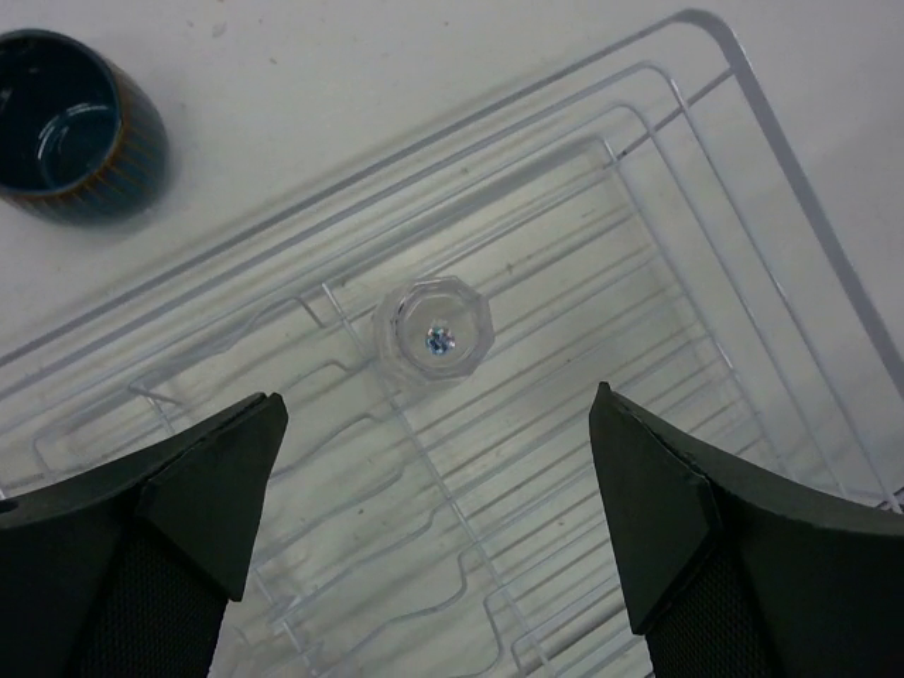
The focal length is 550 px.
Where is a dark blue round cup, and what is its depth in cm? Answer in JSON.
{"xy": [82, 134], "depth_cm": 29.2}
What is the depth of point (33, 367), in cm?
29.4
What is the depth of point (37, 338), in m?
0.294
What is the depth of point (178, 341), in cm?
30.6
